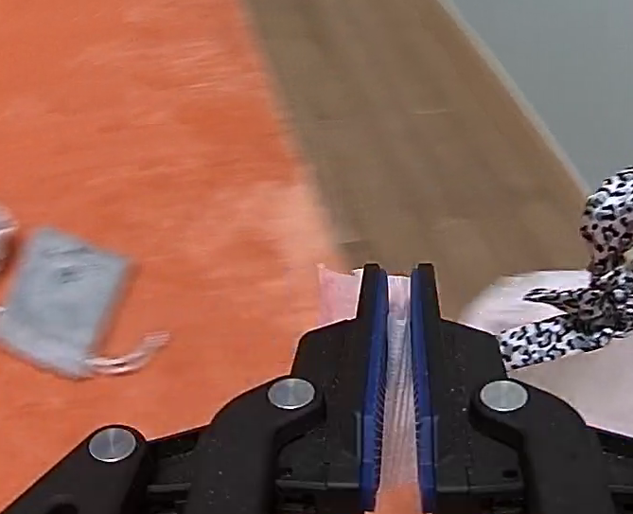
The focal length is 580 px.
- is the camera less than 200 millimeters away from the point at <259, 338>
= No
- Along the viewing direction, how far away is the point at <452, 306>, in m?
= 1.049
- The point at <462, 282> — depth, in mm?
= 1081
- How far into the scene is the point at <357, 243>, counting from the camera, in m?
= 1.077
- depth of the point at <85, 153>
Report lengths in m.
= 0.443
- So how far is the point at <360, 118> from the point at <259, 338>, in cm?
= 94.9
